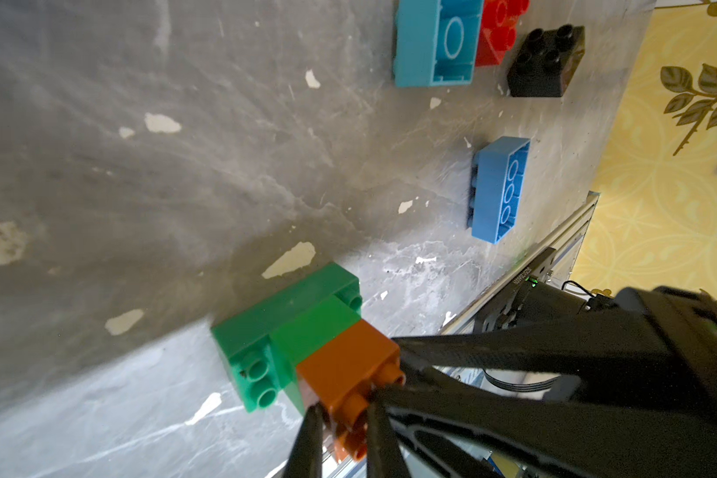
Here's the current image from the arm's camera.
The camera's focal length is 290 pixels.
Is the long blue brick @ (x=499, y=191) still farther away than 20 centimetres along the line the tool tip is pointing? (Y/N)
N
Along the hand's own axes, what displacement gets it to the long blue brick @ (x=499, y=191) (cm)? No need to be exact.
11 centimetres right / 4 centimetres up / 13 centimetres forward
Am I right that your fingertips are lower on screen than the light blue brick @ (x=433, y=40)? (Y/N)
Y
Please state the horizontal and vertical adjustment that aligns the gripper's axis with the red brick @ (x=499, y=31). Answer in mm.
76 millimetres right / 114 millimetres up
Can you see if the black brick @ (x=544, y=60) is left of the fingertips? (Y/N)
N
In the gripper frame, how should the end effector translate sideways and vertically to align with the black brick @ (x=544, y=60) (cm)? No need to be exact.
12 centimetres right / 11 centimetres up
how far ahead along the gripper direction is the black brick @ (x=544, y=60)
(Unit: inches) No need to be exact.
6 inches
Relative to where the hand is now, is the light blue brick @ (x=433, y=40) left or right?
right
